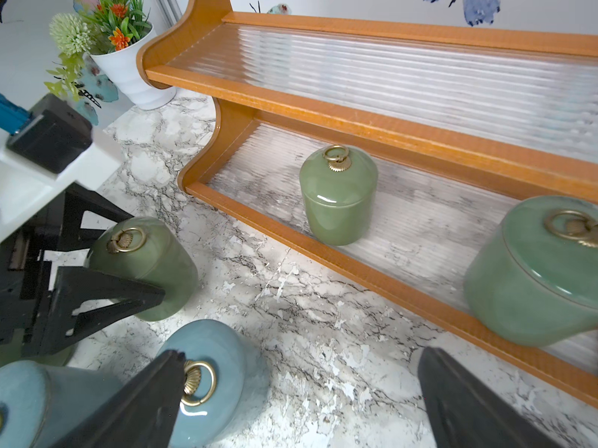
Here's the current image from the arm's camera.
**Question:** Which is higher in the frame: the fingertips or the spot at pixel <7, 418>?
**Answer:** In the frame, the fingertips appear higher than the spot at pixel <7, 418>.

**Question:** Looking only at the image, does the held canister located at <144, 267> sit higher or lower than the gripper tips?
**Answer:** In the image, the held canister located at <144, 267> appears higher than the gripper tips.

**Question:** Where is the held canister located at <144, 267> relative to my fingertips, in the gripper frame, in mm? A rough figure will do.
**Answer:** Using the gripper's own axes, the move from the fingertips to the held canister located at <144, 267> is 134 millimetres to the left, 39 millimetres down and 112 millimetres forward.

